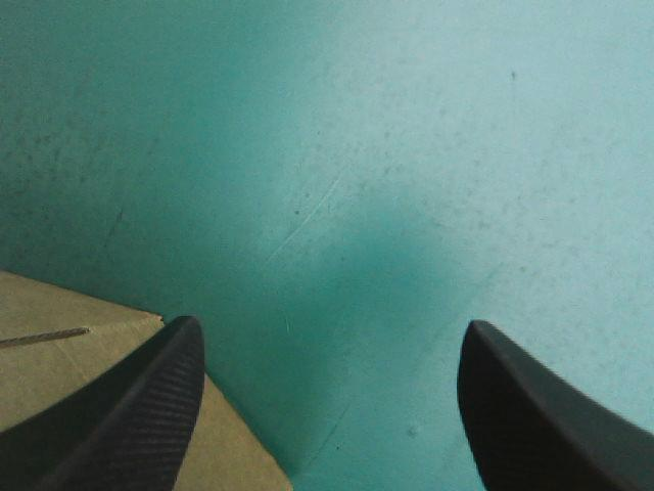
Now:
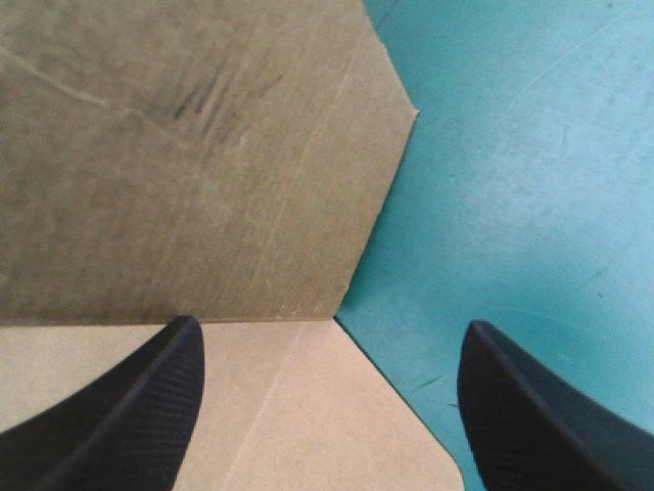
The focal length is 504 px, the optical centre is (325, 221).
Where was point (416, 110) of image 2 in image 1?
[157, 318]
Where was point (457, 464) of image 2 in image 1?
out of view
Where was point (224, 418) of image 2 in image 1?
out of view
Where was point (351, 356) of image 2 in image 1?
out of view
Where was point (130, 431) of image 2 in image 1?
on the gripper
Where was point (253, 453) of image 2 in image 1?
out of view
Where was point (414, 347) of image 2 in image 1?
out of view
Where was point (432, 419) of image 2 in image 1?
out of view
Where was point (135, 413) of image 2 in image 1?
on the gripper
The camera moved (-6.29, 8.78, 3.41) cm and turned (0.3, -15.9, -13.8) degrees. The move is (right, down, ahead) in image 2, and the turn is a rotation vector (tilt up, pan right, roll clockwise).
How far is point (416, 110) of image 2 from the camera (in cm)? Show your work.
In image 1: (157, 318)
Lens distortion: small
Without the rotation = (157, 318) rotated by (-0.3, 15.9, 13.8) degrees = (284, 291)
Shift in y = 291 - 110 = 181 px
Pixels from centre = 291 - 221 = 70 px
Depth = (focal length * move down - pixels from centre * move ahead) / shift = (504 * 8.78 - 70 * 3.41) / 181 = (4425.12 - 238.7) / 181 = 4186.42 / 181 = 23.1 cm
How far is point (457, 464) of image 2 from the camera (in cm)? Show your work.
In image 1: out of view, so can't triangulate
Depth by eye ~ 21.9 cm
